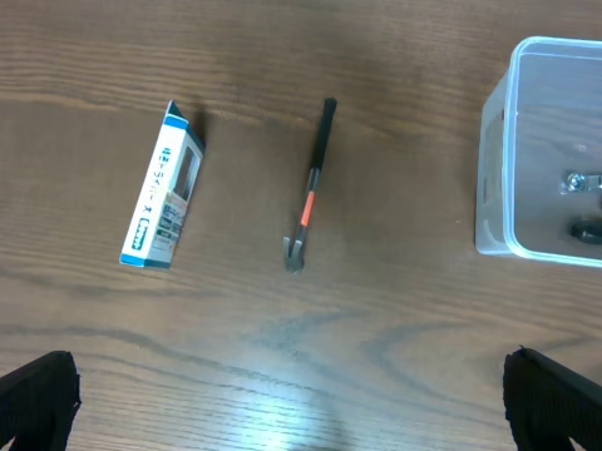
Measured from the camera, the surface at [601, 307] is 0.389 m away.
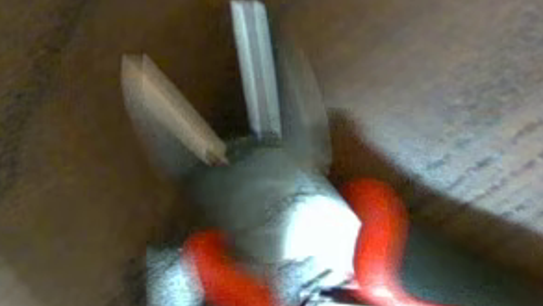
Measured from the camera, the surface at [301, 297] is 0.082 m away.
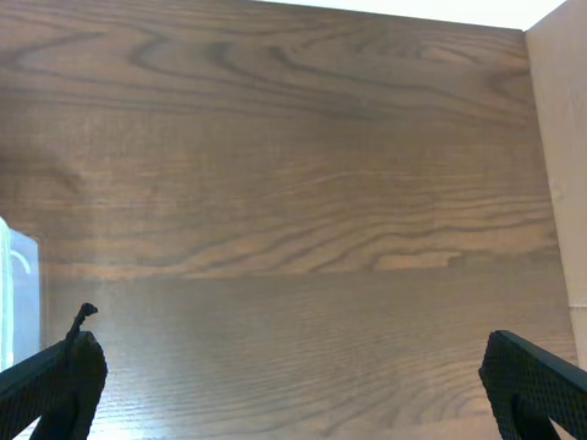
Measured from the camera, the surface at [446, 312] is 0.491 m away.
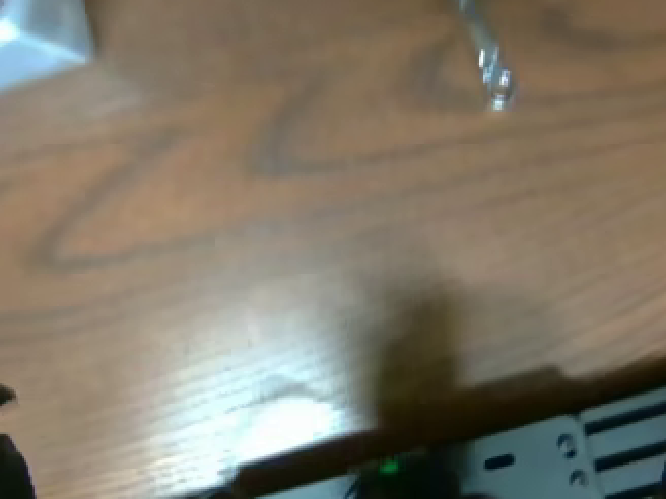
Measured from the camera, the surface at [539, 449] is 0.330 m away.
